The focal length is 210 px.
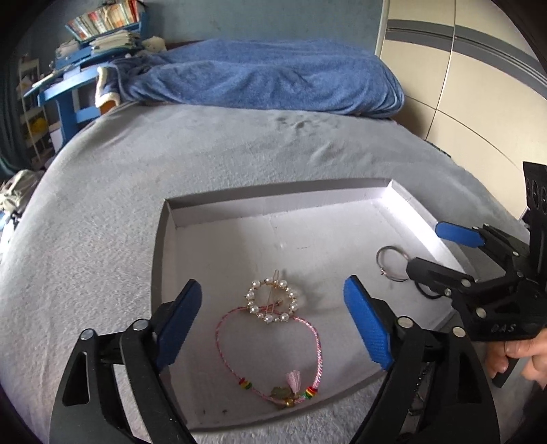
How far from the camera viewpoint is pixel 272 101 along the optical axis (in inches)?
28.35

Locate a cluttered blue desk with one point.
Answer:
(68, 79)

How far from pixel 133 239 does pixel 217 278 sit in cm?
10.5

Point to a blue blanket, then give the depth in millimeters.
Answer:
[260, 79], 674 millimeters

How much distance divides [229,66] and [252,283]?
2.848ft

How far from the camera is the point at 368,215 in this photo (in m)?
0.249

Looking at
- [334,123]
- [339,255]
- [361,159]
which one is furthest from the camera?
[334,123]

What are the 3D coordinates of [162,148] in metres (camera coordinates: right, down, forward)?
(-0.213, -0.148, 0.346)

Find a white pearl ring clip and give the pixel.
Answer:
(271, 301)

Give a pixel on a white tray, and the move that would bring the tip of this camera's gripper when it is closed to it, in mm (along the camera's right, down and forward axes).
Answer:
(274, 202), offset (1, -60, 94)

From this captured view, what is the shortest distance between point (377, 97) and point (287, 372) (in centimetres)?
99.3

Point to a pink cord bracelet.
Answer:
[318, 345]

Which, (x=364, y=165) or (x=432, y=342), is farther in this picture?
(x=364, y=165)

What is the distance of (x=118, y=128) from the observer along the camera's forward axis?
41.5cm

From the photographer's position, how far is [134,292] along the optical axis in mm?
144

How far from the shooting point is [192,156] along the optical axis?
330mm

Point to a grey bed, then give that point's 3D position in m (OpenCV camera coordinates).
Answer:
[205, 154], at (-0.118, -0.124, 0.338)

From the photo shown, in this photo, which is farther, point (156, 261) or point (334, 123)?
point (334, 123)

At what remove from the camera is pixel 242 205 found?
21.4 cm

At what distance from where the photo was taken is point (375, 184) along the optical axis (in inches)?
10.23

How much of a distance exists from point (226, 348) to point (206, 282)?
58 millimetres

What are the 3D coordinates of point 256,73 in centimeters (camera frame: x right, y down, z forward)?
(-6.5, -59.5, 66.3)

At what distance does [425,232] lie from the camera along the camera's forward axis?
0.220 metres
